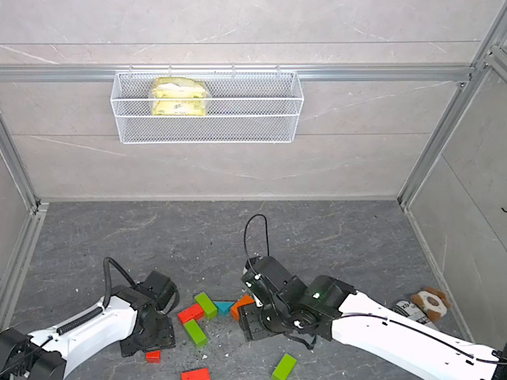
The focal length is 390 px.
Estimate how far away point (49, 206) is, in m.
1.229
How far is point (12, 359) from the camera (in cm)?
49.6
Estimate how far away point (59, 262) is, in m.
1.088
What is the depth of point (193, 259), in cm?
109.4
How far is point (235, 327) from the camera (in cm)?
96.4
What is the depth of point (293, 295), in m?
0.608
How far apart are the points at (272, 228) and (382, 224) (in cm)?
33.4
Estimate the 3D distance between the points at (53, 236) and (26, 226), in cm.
15.1
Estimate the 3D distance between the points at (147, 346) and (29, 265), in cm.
48.0
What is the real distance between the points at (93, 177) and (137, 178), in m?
0.135
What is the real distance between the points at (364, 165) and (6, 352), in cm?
107.1
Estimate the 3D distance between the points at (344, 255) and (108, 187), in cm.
73.7
